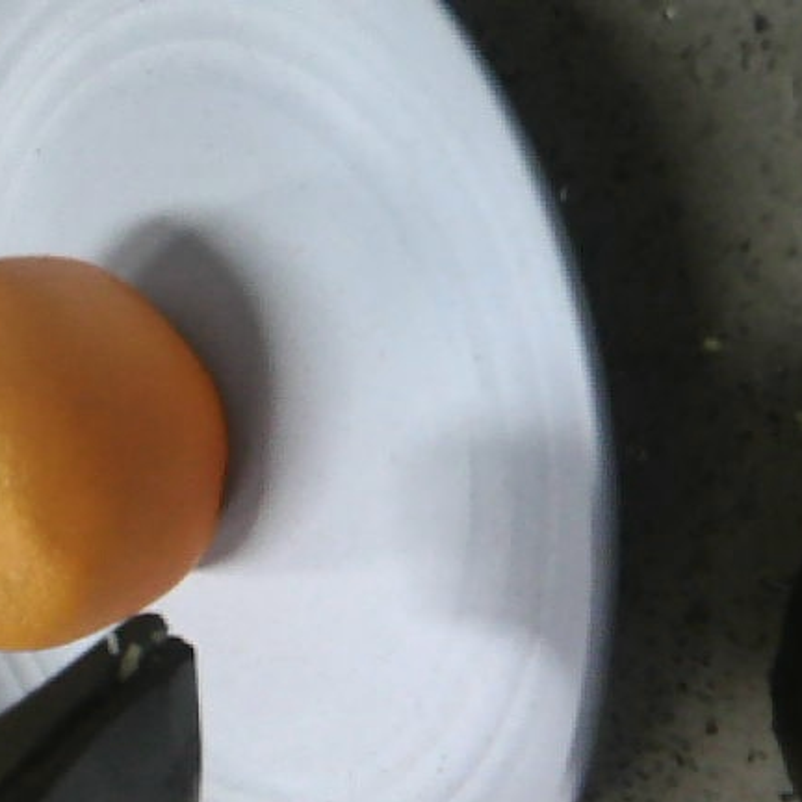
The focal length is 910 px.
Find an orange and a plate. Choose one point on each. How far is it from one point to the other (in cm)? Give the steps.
Orange: at (51, 431), depth ≈ 15.3 cm
Plate: at (303, 171), depth ≈ 17.1 cm
Difference across the image ≈ 6.2 cm
Depth difference = 17.1 − 15.3 = 1.8 cm
Straight-line distance = √(difference across the image² + depth difference²) = √(6.2² + 1.8²) = 6.5 cm
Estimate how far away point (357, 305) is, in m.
0.17
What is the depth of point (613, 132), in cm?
13.9
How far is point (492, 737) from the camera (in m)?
0.16
